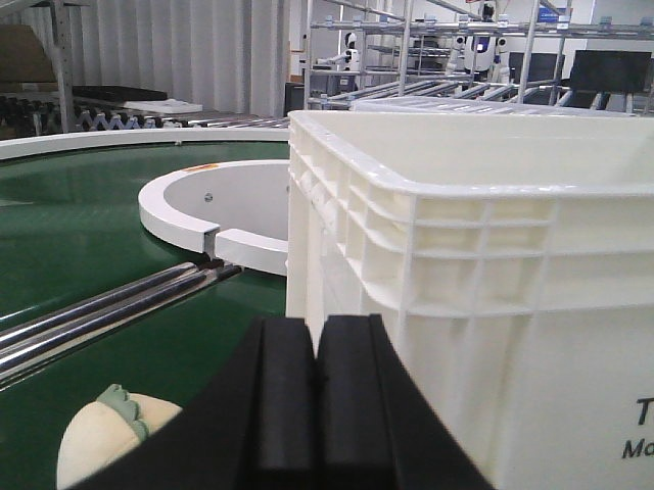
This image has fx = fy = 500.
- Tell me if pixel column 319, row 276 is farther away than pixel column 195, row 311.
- no
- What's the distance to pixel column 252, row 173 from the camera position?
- roughly 1124 mm
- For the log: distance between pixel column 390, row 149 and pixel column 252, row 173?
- roughly 702 mm
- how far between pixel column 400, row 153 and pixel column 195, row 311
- roughly 279 mm
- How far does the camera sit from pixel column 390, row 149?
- roughly 457 mm
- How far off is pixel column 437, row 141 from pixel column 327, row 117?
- roughly 104 mm
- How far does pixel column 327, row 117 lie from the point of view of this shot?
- roughly 444 mm
